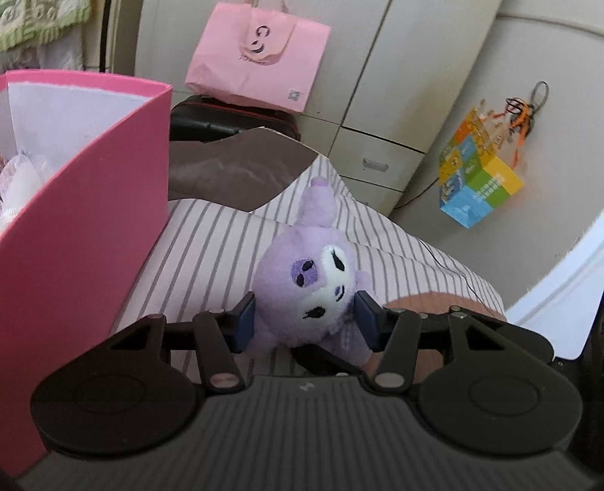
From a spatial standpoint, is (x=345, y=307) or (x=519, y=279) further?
(x=519, y=279)

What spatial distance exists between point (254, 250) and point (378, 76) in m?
0.75

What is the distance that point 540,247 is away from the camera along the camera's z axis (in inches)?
16.46

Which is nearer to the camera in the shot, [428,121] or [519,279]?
[519,279]

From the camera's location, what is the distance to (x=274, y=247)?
0.490 feet

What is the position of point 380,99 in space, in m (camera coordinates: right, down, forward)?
(0.235, -0.415, 0.785)

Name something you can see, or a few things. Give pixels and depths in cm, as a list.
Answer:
- pink-and-grey striped sheet (211, 242): 20.4 cm
- brown cover (234, 166): 31.9 cm
- pale pink paper shopping bag (257, 57): 57.8 cm
- multicoloured carton (479, 181): 51.0 cm
- tall bright pink cardboard box (94, 212): 9.6 cm
- small purple plush toy (306, 280): 13.4 cm

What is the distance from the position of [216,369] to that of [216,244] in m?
0.15

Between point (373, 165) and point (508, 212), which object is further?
point (373, 165)

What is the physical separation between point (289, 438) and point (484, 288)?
0.32 metres

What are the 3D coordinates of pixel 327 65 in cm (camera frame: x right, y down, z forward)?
(6.5, -47.9, 70.5)

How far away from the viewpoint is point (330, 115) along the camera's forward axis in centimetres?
82.1

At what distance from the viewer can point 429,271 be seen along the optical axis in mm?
258

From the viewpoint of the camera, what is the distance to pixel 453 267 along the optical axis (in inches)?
11.30

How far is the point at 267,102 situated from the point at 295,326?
2.023ft

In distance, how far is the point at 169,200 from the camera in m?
0.22

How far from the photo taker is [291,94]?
620 millimetres

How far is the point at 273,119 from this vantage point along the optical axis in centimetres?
67.4
